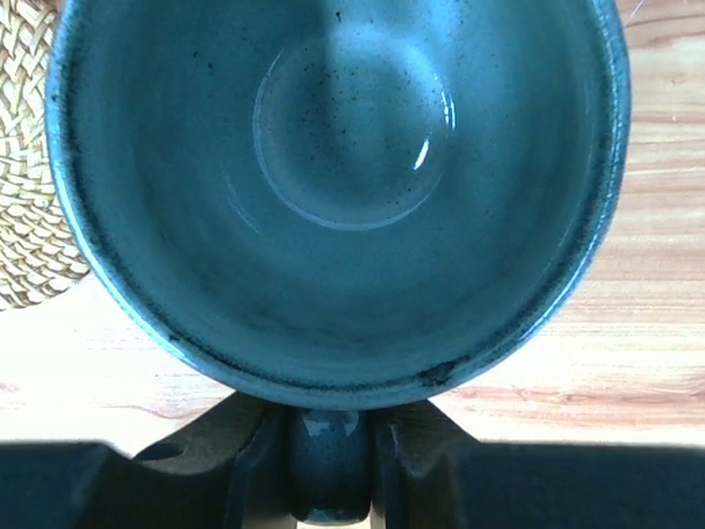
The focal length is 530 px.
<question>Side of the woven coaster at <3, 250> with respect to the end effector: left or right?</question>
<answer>Hmm, left.</answer>
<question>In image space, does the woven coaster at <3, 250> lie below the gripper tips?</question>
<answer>No.</answer>
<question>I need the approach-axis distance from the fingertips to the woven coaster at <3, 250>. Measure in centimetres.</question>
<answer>That'd be 3.7 centimetres.</answer>
